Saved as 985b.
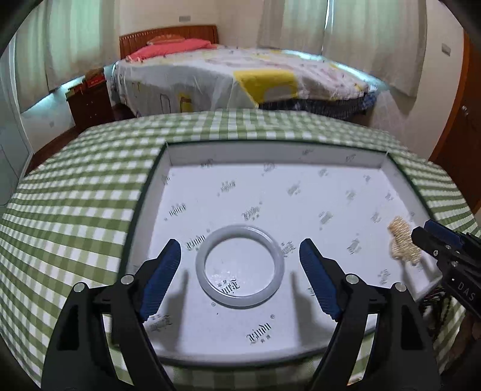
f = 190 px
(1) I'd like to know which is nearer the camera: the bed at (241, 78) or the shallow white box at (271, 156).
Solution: the shallow white box
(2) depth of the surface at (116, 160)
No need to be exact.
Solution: 23 centimetres
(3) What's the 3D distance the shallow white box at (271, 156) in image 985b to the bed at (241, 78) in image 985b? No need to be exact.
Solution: 25 centimetres
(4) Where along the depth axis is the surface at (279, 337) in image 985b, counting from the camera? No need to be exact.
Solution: 10 centimetres
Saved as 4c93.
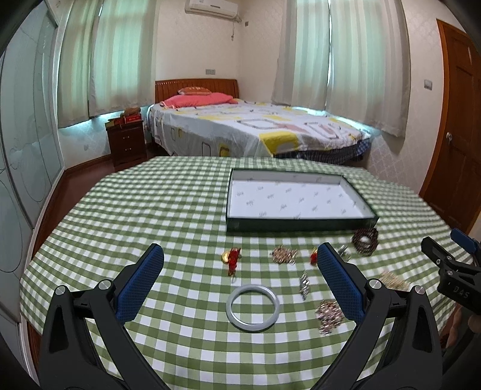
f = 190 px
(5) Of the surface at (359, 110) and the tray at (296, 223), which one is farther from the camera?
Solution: the surface at (359, 110)
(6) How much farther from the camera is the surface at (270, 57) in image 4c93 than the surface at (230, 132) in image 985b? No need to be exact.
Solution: 174 centimetres
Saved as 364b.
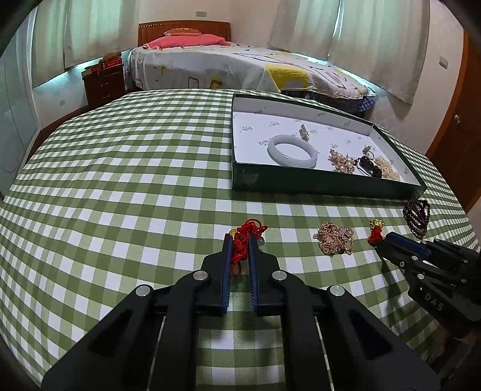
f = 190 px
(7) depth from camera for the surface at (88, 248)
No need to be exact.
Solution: 12 centimetres
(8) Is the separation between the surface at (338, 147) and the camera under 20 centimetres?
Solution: no
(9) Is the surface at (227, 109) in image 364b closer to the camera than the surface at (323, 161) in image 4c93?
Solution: yes
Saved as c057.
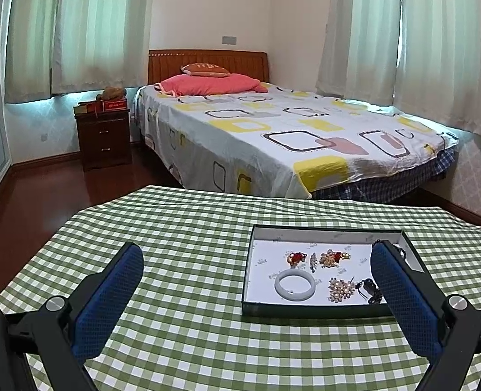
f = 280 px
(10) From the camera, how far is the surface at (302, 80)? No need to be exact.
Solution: 251 centimetres
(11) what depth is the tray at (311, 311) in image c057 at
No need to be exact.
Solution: 37 centimetres
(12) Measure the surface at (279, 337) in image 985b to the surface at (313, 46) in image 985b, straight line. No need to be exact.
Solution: 186 centimetres
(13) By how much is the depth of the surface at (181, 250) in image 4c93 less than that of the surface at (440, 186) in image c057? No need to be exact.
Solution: 128 centimetres
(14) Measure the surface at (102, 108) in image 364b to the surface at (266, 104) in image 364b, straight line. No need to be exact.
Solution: 39 centimetres
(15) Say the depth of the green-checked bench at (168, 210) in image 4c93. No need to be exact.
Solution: 38 centimetres
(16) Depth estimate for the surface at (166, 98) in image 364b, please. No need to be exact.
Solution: 34 centimetres
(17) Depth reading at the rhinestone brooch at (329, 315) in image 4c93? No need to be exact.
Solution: 18 centimetres
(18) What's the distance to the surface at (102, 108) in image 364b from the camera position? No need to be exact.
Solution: 32 centimetres
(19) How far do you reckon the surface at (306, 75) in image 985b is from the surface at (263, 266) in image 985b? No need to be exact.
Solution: 61 centimetres
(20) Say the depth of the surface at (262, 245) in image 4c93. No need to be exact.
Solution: 31 centimetres
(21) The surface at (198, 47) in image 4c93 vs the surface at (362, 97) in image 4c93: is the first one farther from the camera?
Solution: yes
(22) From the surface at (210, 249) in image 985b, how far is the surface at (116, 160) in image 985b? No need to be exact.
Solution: 21 centimetres
